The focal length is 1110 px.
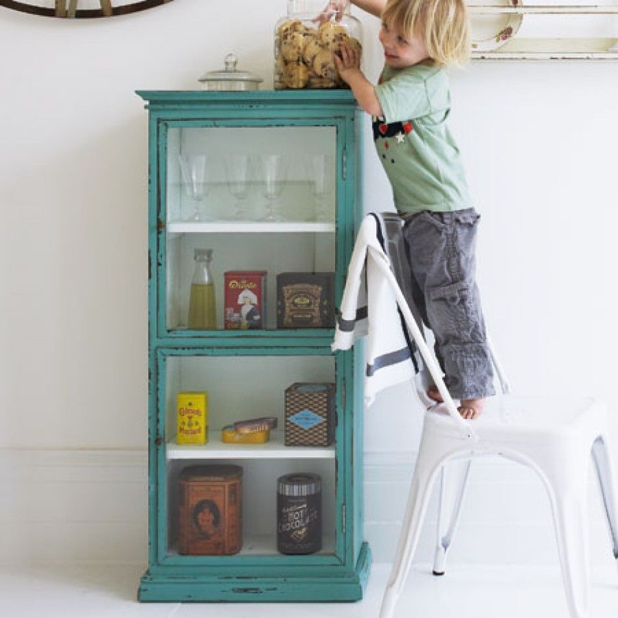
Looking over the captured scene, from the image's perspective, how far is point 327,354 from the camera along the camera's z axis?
2.64 meters

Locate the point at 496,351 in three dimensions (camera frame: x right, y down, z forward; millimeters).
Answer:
(492, 112, 2918)

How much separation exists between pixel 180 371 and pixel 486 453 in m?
0.77

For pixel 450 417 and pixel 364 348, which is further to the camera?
pixel 364 348

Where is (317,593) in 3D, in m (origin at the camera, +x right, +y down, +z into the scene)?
(0.02, 0.69, 2.67)

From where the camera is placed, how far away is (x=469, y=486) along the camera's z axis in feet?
9.75

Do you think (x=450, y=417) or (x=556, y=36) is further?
(x=556, y=36)

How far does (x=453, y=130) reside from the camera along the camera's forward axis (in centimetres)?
289

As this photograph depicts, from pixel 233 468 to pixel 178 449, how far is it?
14 centimetres

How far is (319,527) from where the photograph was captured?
8.87 feet

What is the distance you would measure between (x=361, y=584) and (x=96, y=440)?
82 cm

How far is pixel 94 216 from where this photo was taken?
2.95 m

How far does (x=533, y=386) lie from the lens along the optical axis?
9.63 feet

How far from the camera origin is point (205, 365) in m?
2.69

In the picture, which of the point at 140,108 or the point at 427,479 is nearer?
the point at 427,479

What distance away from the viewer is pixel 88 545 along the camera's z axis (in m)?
3.00

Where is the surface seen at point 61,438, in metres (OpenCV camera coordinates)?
(-0.67, 0.35, 3.00)

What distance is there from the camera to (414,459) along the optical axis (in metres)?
2.96

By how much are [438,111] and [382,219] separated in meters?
0.28

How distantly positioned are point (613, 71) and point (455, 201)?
26.4 inches

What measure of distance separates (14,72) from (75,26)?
0.20 m
